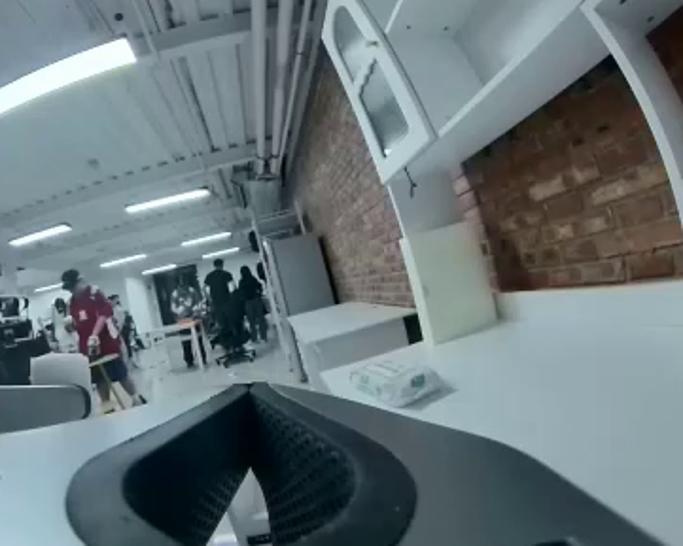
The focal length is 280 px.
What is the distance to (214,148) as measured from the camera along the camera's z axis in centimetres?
290.5

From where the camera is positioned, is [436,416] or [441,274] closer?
[436,416]

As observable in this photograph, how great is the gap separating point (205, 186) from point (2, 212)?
2992mm

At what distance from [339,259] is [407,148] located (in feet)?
6.174

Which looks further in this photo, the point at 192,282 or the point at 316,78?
the point at 192,282

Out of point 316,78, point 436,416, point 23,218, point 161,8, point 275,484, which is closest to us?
point 275,484

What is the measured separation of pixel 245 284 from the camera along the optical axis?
3710 mm

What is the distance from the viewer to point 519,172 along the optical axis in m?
0.770

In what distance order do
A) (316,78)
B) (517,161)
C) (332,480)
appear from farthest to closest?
(316,78), (517,161), (332,480)

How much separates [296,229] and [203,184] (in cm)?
139.2

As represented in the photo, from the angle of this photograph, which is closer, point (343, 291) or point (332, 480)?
point (332, 480)

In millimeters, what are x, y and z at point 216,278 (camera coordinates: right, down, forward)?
(-1645, 100, 3554)

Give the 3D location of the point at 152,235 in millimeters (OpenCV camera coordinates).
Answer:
(-2578, -491, 3327)

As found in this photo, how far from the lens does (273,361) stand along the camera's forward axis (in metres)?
3.578

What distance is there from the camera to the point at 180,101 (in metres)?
1.929

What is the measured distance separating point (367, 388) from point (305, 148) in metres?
2.481

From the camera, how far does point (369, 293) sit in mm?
2111

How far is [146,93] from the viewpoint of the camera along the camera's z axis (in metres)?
1.670

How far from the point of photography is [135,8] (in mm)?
876

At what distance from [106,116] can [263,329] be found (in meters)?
3.310

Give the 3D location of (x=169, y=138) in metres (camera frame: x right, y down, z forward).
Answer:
(-1.722, -1.391, 2.368)

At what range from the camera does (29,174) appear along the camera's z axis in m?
1.778

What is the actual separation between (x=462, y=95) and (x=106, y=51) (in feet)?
5.628
